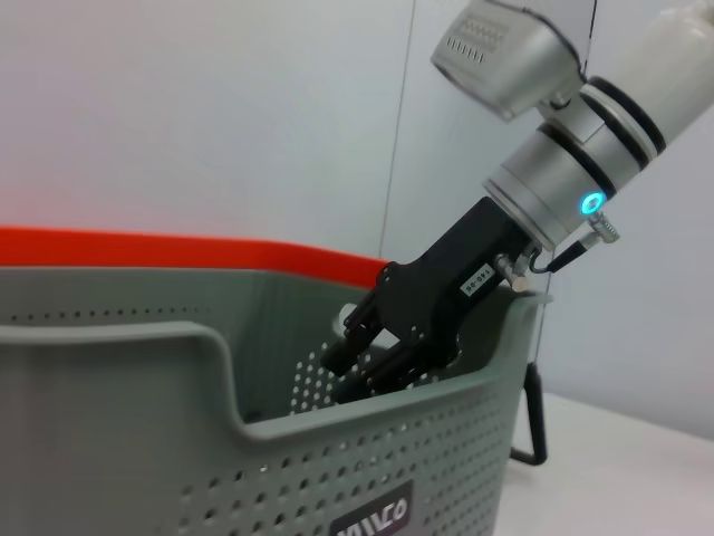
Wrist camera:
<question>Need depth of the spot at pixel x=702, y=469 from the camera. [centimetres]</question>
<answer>73.0 centimetres.</answer>
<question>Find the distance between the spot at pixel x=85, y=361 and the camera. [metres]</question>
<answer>0.172 metres.</answer>
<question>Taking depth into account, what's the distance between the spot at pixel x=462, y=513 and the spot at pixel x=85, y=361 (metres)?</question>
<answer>0.249 metres.</answer>
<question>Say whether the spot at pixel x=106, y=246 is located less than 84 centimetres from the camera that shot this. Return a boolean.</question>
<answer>True</answer>
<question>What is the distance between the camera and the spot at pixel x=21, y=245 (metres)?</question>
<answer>0.406 metres.</answer>
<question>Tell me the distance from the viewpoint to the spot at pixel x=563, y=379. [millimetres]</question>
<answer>1006 millimetres.</answer>
